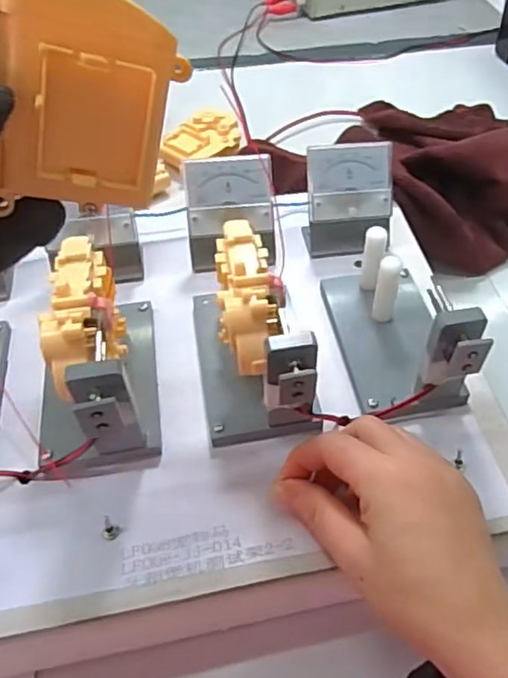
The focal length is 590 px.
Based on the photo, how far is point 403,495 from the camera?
27.8 centimetres

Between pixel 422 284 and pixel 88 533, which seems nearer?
pixel 88 533

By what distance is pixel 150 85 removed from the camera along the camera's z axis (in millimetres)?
188

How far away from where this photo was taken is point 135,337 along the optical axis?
406 mm

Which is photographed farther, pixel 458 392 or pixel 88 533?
pixel 458 392

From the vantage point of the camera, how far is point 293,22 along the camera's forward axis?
35.42 inches

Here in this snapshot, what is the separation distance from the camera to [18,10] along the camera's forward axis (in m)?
0.173

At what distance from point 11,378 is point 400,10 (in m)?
0.867

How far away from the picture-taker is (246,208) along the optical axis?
43.4 centimetres

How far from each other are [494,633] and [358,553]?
0.218 feet

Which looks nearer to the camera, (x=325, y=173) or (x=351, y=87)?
(x=325, y=173)

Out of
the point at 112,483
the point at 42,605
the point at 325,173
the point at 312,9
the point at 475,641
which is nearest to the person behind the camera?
the point at 475,641

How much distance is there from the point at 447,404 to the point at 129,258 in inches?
9.57

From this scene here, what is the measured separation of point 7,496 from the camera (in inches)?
13.42

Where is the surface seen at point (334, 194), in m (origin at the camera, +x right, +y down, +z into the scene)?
(0.061, -0.109, 0.437)

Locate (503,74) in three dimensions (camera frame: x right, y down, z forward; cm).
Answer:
(34.4, -36.4, 78.0)

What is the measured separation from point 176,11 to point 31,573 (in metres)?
0.862

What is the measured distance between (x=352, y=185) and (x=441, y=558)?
278 millimetres

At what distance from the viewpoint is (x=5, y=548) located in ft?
1.059

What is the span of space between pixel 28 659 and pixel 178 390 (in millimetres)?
166

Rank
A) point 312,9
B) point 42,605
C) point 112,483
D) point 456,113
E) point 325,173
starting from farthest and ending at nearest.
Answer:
point 312,9 → point 456,113 → point 325,173 → point 112,483 → point 42,605

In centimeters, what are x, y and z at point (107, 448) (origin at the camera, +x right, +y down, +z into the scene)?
(-8.3, 6.2, 34.5)

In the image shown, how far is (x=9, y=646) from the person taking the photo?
325 millimetres
